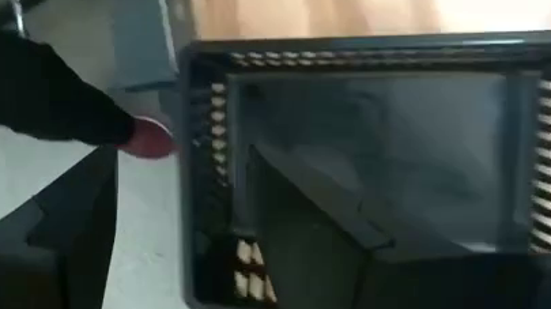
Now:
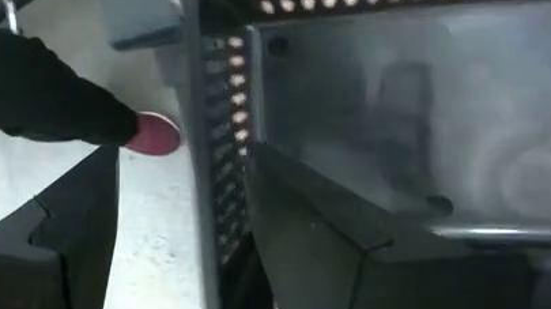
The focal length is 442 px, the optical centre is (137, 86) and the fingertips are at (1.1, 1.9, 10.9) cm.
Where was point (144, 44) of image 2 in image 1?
[147, 88]
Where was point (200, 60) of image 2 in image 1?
[188, 104]
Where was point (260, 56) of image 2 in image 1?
[237, 97]
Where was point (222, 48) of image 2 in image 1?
[206, 93]
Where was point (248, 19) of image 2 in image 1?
[229, 70]
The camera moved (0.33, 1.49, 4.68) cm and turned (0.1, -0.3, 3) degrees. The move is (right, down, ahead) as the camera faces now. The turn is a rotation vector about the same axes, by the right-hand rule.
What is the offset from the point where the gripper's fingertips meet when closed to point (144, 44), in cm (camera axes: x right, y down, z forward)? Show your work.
Match in image 1: (147, 88)
Lens distortion: small
With the camera's turn undone = (147, 88) rotated by (-0.1, 0.3, -3) degrees = (149, 88)
Shift in y = 88 - 44 = 44 px
Pixels from centre = 88 - 86 = 2 px
Depth = (focal length * move down - pixels from centre * move ahead) / shift = (442 * 1.49 - 2 * 4.68) / 44 = (658.58 - 9.36) / 44 = 649.22 / 44 = 14.8 cm
Right of the camera = (x - centre x) * depth / focal length = (144 - 137) * 14.8 / 442 = 0.2 cm
Down from the camera = (y - centre y) * depth / focal length = (44 - 86) * 14.8 / 442 = -1.4 cm
From the fingertips = (right, down, depth) - fingertips = (0.2, -1.4, 14.8) - (1.1, 1.9, 10.9) = (-0.9, -3.3, 3.9) cm
Between the fingers? no
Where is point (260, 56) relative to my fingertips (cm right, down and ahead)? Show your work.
Match in image 1: (237, 97)
Lens distortion: small
With the camera's turn undone = (237, 97) rotated by (-0.1, 0.3, -3) degrees = (240, 92)
Shift in y = 92 - 56 = 36 px
Pixels from centre = 92 - 86 = 6 px
Depth = (focal length * move down - pixels from centre * move ahead) / shift = (442 * 1.49 - 6 * 4.68) / 36 = (658.58 - 28.08) / 36 = 630.5 / 36 = 17.5 cm
Right of the camera = (x - centre x) * depth / focal length = (260 - 137) * 17.5 / 442 = 4.9 cm
Down from the camera = (y - centre y) * depth / focal length = (56 - 86) * 17.5 / 442 = -1.2 cm
From the fingertips = (right, down, depth) - fingertips = (4.9, -1.2, 17.5) - (1.1, 1.9, 10.9) = (3.8, -3.1, 6.6) cm
Between the fingers? no
